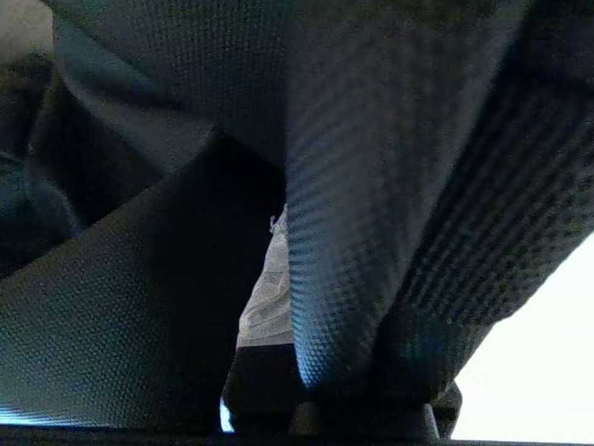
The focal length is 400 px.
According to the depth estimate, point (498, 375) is 0.587m from the camera.
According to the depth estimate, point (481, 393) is 0.582m from the camera.
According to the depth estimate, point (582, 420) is 0.550m from the camera.
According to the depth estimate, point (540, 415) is 0.558m from the camera.
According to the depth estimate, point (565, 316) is 0.596m from the camera.
